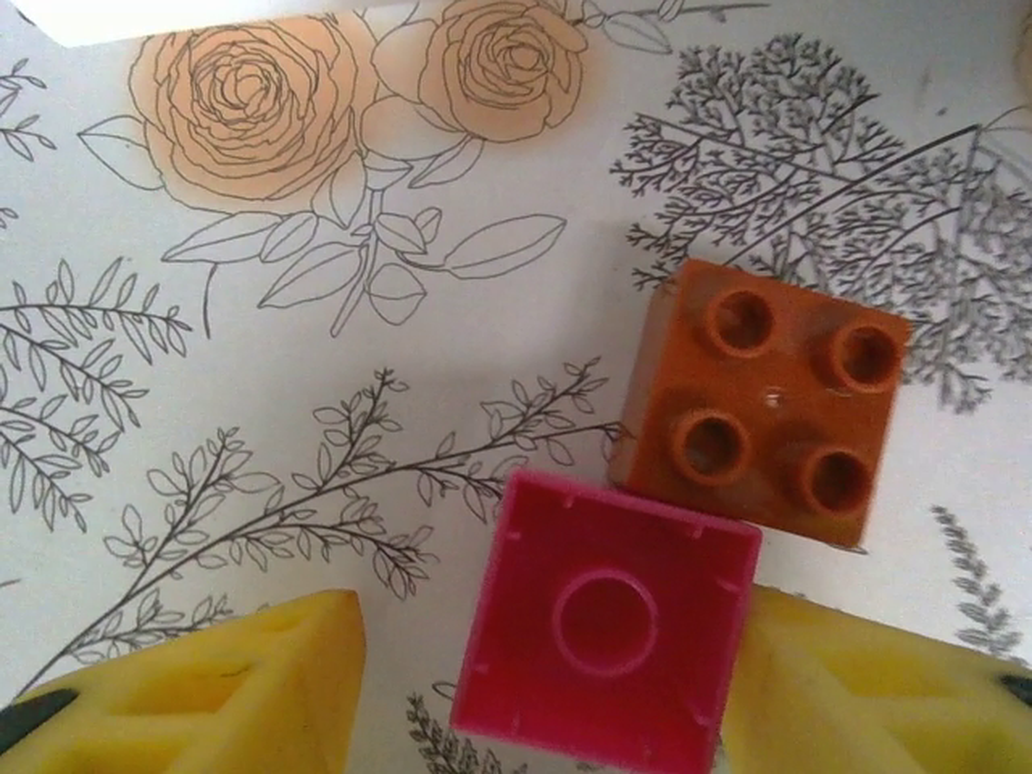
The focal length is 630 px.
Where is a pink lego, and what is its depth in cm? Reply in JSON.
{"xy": [610, 611], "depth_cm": 7.6}
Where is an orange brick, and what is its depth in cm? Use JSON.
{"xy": [765, 379], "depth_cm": 8.0}
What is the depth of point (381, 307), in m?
0.10
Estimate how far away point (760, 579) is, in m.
0.10
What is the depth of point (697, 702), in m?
0.07
